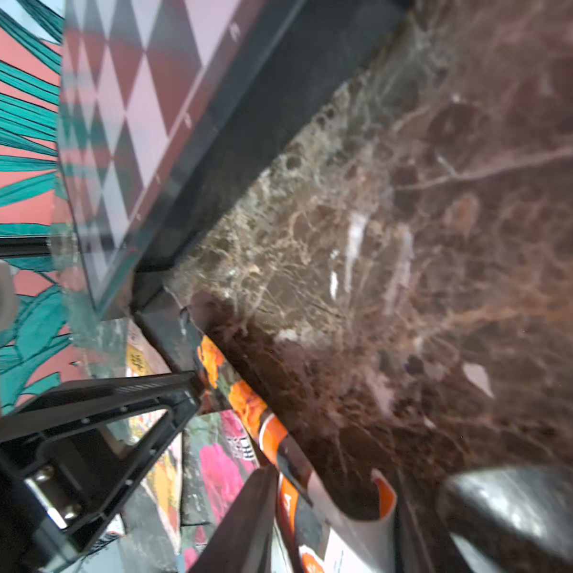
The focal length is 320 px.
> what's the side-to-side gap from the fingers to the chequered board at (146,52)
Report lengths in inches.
Left by 2.5 inches.
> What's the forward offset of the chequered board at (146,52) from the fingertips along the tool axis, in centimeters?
6.8 centimeters.
